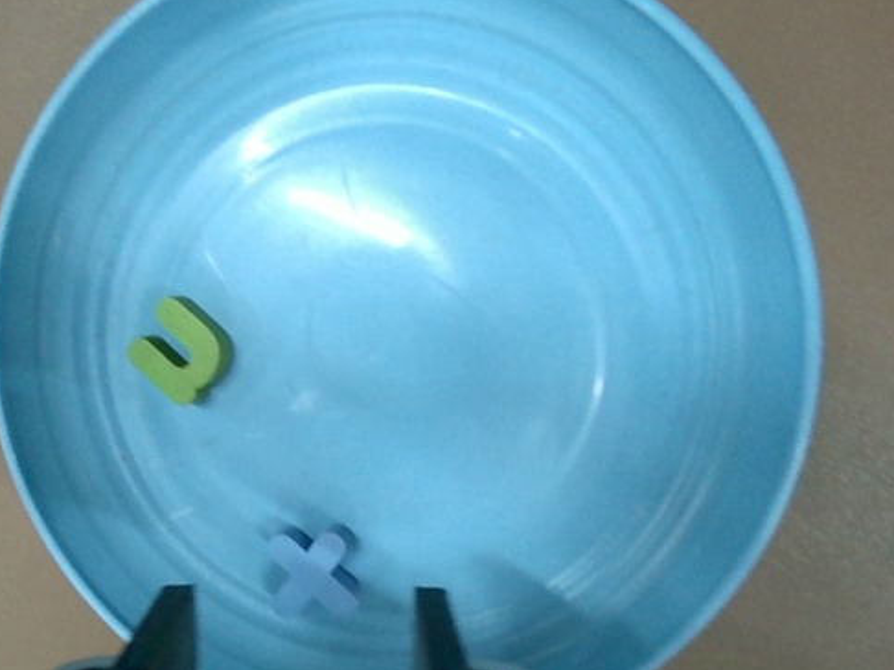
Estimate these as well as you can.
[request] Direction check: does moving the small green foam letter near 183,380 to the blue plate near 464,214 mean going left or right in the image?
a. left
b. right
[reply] b. right
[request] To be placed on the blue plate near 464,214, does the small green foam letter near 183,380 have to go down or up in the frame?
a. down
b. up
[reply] b. up
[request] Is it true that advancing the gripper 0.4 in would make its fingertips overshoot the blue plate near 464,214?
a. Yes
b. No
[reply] b. No
